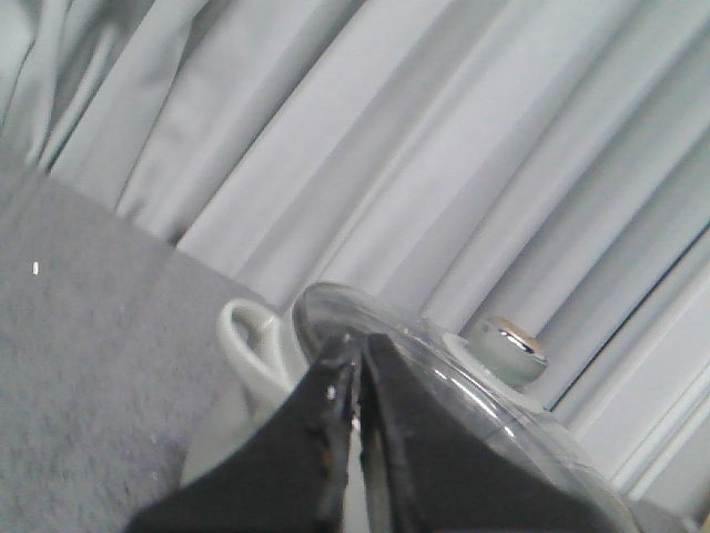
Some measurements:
Quick one: depth of the surface at (x=679, y=21), in centimetres?
~71 centimeters.
Work out whether the surface at (x=393, y=379) or the surface at (x=184, y=213) is the more distant one.
The surface at (x=184, y=213).
Is the gap between the camera and the surface at (x=269, y=27) smaller than 100 centimeters?
Yes.
What is the distance between the camera and the surface at (x=452, y=295), in centimetres?
~78 centimeters.
The surface at (x=338, y=418) is how far from the camera, in centimetres?
~8 centimeters.
